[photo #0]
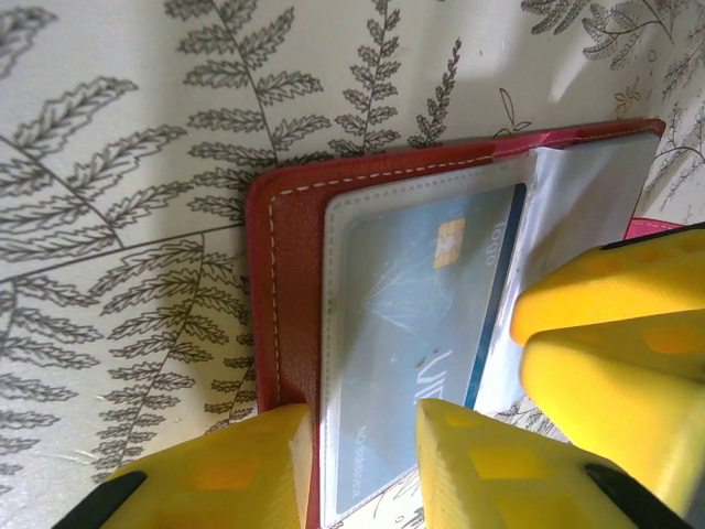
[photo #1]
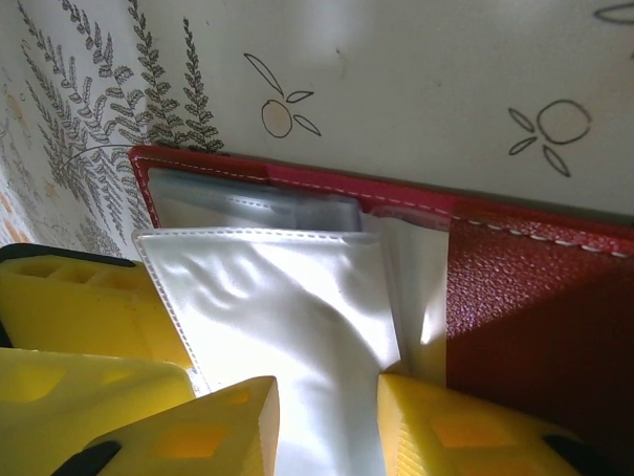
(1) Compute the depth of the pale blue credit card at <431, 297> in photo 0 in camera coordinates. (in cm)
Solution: 10.5 cm.
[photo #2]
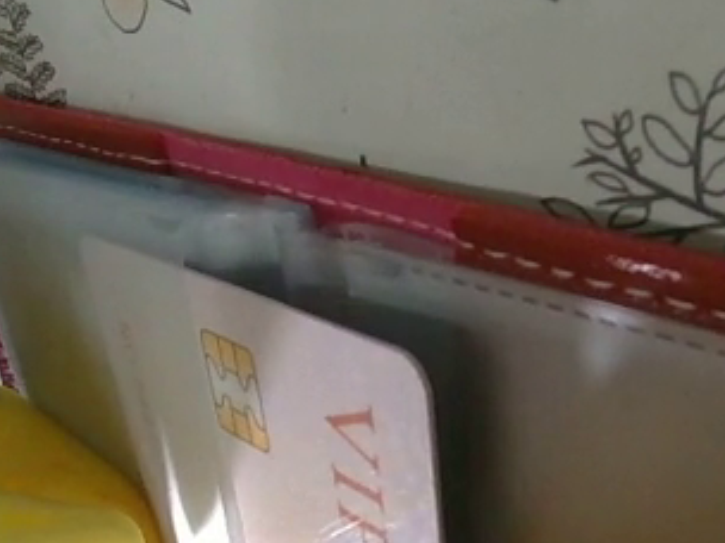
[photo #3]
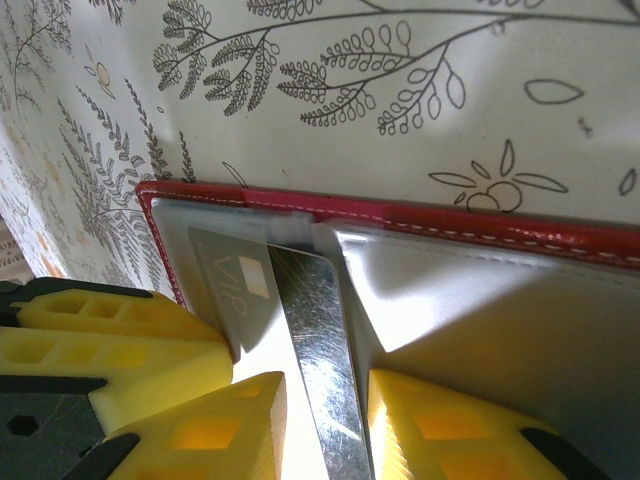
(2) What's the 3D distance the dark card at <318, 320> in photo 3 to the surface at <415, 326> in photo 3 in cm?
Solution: 2.5 cm.
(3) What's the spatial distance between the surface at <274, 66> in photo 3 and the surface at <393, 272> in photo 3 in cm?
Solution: 4.7 cm.
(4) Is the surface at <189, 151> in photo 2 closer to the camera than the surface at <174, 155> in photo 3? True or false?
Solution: True.
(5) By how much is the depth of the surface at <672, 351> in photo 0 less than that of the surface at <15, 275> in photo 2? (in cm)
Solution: 4.5 cm.
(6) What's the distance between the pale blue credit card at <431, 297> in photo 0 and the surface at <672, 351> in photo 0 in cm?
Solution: 4.9 cm.
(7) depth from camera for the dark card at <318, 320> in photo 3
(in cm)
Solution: 9.3 cm.
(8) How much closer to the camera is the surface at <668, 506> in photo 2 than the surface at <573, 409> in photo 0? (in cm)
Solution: 2.8 cm.
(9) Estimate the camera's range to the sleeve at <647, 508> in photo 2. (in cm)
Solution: 6.7 cm.
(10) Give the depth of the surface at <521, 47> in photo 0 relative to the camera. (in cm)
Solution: 9.5 cm.
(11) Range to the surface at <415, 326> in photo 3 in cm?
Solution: 7.7 cm.
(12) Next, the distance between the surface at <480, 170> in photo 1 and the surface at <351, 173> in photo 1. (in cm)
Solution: 2.5 cm.
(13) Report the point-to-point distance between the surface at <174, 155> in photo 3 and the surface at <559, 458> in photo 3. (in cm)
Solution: 11.7 cm.
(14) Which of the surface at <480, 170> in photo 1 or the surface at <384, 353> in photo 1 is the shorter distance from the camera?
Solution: The surface at <480, 170> in photo 1.
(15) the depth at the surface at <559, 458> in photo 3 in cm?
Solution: 5.5 cm.
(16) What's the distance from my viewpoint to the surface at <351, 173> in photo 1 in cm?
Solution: 7.7 cm.
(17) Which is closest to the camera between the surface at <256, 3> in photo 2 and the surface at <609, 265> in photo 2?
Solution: The surface at <609, 265> in photo 2.
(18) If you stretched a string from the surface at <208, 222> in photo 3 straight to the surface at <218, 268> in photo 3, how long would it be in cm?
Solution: 1.4 cm.
